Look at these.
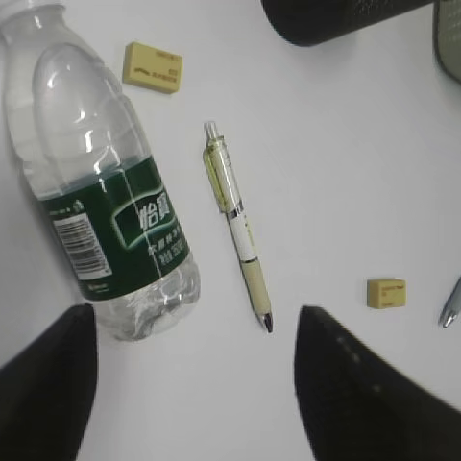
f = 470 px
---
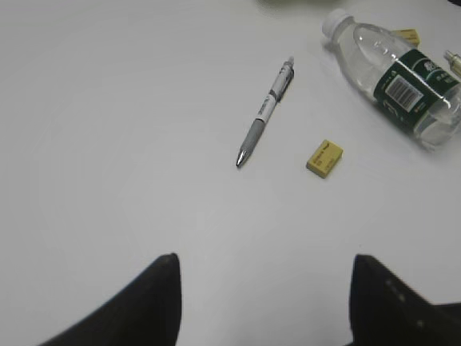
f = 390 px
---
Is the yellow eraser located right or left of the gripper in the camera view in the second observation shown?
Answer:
Right
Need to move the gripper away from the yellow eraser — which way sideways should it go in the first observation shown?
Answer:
Right
